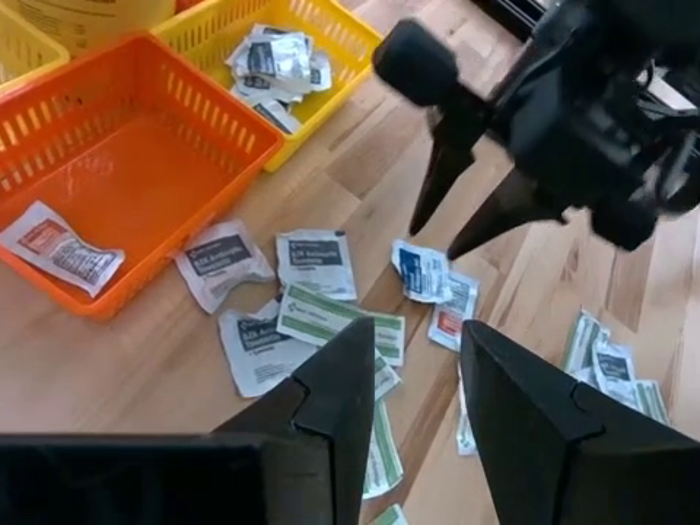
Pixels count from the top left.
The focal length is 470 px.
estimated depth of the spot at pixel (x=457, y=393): 32 cm
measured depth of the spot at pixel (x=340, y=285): 32 cm
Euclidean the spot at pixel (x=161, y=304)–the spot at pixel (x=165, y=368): 4 cm
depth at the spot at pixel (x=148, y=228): 30 cm
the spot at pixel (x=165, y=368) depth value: 26 cm
